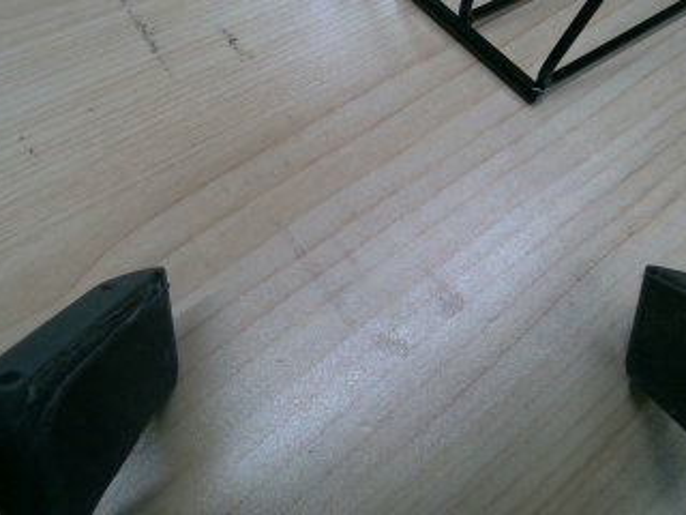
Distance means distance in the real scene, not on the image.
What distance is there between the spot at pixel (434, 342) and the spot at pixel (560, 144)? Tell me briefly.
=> Just about 2.6 in.
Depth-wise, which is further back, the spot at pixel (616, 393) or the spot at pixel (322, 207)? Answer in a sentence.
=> The spot at pixel (322, 207), it's more distant.
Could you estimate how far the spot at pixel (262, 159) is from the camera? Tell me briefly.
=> Roughly 4.8 in.
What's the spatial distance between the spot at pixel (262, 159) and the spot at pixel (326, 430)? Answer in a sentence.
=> It comes to 2.7 in.
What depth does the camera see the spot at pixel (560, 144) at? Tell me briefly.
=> Roughly 4.8 in.
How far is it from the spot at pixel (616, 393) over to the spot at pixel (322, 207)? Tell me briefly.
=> Around 3.0 in.
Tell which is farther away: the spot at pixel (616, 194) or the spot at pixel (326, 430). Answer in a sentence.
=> The spot at pixel (616, 194) is the more distant one.
